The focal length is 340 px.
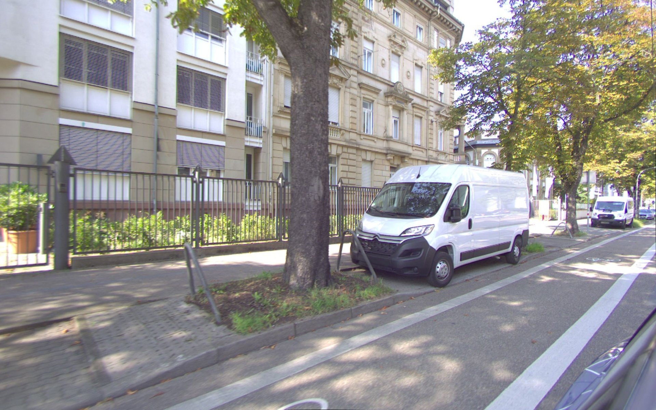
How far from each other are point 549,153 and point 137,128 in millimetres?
23046

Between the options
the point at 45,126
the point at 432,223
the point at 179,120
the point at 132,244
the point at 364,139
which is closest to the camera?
the point at 432,223

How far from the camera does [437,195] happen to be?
22.8 ft

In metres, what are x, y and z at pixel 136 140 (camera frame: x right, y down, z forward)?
(-7.06, -2.20, 12.80)

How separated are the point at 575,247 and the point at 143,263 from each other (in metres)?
14.3

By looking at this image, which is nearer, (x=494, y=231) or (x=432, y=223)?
(x=432, y=223)

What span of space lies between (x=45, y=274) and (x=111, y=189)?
22.9ft

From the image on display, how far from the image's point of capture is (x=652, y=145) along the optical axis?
33.3 metres

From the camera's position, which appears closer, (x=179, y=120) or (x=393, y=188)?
(x=393, y=188)

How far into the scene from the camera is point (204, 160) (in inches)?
576

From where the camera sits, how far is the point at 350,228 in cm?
626

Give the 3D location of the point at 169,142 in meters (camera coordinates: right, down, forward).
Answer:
(-6.17, -2.27, 13.59)

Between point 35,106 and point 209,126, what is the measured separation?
5847 millimetres

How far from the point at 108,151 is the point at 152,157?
4.73ft

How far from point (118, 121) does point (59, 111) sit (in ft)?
5.52

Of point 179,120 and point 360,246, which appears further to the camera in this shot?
point 179,120

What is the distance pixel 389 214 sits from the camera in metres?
7.06

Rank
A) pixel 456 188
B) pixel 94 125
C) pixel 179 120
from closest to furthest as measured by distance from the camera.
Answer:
pixel 456 188 → pixel 94 125 → pixel 179 120

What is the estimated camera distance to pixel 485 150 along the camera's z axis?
37.9 meters

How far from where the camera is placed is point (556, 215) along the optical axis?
32423 millimetres

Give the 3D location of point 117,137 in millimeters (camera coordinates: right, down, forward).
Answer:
(-7545, -2247, 12408)

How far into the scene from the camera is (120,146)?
12.5 m

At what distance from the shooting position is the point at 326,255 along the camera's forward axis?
8954 millimetres
